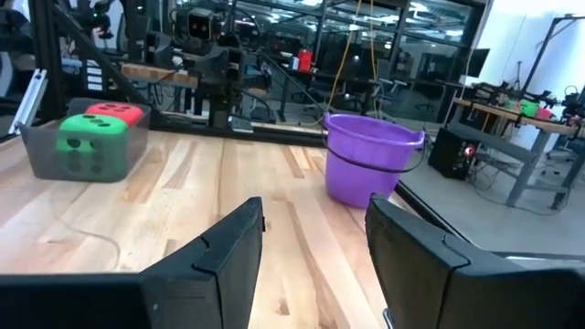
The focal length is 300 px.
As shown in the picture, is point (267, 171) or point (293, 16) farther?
point (293, 16)

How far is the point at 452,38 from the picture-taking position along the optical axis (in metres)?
4.512

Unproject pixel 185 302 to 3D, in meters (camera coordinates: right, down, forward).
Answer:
(-0.016, 0.022, 0.045)

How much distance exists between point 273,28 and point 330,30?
0.805 metres

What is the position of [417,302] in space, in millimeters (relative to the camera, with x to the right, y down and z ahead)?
(31, 34, 72)

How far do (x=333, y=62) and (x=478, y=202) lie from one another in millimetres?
2479

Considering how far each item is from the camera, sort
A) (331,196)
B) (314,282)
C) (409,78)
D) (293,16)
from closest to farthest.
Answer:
(314,282), (331,196), (293,16), (409,78)

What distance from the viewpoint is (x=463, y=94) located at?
3.545m

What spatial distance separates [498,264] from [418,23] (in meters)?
5.324

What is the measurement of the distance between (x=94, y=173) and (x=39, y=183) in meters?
0.070

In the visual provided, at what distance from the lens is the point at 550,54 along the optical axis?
11.500ft

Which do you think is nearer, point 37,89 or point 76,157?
point 76,157

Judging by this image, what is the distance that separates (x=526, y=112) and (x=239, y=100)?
329.8 cm

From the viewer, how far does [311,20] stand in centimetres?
419.0

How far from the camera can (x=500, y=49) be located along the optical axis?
3.710m

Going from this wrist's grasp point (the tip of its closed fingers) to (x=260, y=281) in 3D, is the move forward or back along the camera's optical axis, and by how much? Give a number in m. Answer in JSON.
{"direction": "forward", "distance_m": 0.211}

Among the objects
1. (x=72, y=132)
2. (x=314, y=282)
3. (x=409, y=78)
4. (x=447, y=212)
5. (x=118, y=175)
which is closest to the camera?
(x=314, y=282)

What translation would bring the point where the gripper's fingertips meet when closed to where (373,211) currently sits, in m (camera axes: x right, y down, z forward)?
(0.017, -0.002, -0.013)

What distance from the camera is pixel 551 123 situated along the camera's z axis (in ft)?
8.416

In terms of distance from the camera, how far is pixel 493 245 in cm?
209.3

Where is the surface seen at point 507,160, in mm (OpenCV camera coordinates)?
(2419, -14, 3256)

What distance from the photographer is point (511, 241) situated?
2.193 m

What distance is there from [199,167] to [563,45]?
4.636 metres

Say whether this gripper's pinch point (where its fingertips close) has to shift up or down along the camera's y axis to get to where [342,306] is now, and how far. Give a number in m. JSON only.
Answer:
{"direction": "down", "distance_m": 0.132}

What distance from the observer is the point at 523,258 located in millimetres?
2008

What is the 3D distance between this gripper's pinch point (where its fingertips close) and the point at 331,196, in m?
0.434

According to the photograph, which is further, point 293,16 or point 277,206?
point 293,16
